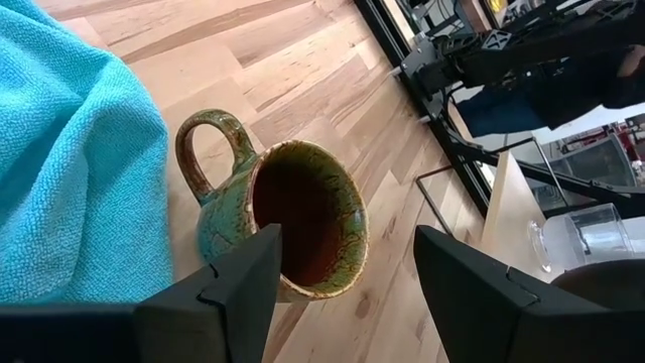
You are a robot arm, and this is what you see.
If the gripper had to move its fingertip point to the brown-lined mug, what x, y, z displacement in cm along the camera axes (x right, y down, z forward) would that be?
-3.8, -1.7, 14.9
